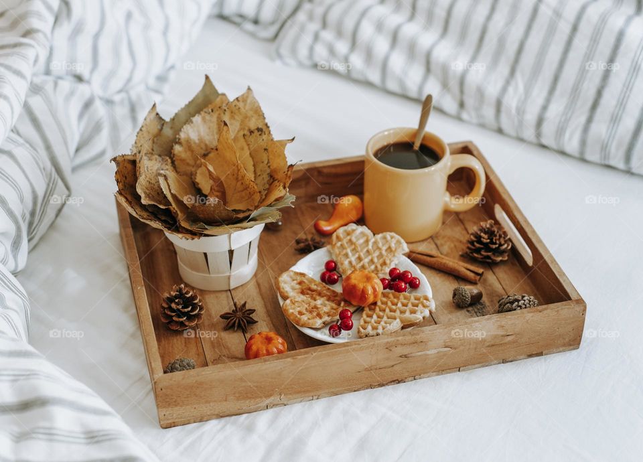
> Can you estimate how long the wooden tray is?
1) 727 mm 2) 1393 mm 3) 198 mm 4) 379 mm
4
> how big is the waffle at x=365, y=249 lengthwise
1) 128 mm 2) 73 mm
2
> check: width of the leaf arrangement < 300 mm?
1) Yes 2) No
1
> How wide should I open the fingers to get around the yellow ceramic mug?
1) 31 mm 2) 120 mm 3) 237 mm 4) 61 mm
2
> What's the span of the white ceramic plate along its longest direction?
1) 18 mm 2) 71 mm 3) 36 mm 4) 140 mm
4
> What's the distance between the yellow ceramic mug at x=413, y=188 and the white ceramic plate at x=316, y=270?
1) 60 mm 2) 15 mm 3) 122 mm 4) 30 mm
3
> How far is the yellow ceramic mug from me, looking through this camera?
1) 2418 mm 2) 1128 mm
2
